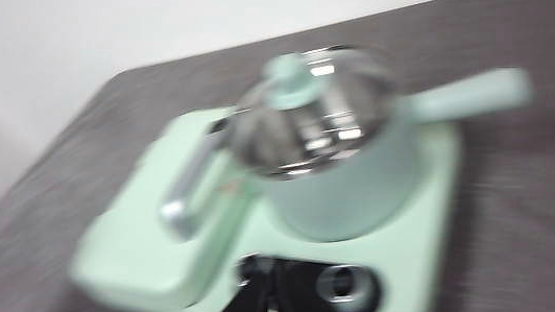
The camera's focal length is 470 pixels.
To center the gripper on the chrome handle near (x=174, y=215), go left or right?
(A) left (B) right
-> A
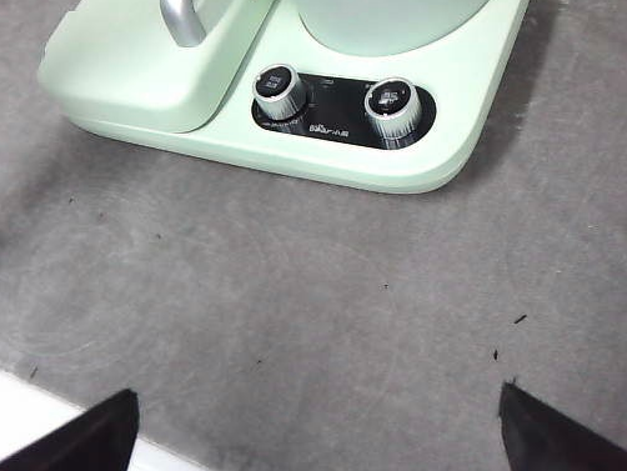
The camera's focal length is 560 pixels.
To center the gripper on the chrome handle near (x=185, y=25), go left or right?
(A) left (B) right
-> A
